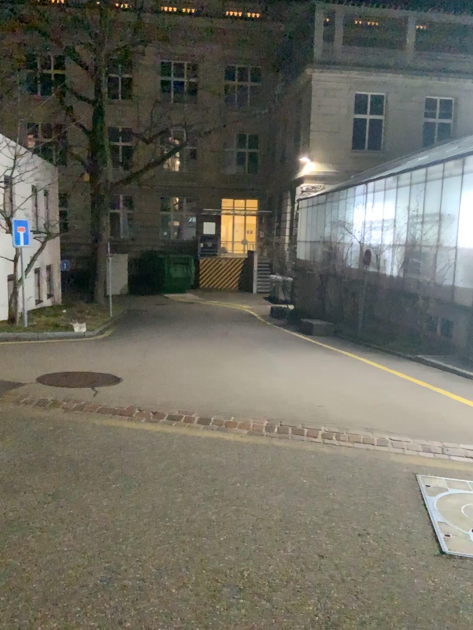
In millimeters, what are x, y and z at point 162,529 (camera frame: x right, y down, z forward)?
(-428, 1299, 3080)

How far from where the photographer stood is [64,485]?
3.55m

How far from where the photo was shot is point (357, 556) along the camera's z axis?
115 inches

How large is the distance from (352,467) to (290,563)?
1.45m

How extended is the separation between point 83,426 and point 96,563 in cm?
206

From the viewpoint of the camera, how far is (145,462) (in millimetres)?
3986

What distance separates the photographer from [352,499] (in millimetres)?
3590

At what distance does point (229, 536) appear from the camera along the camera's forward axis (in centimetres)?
305

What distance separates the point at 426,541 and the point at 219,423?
2.22 metres

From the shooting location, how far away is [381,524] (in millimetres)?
3279

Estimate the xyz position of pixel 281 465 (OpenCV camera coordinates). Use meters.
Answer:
(0.36, 1.23, 4.11)

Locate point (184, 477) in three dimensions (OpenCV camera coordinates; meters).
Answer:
(-0.37, 1.22, 3.79)

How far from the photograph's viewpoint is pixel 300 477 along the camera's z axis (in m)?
3.90

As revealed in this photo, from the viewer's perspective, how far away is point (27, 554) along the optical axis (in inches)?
109

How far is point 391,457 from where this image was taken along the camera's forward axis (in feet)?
14.2
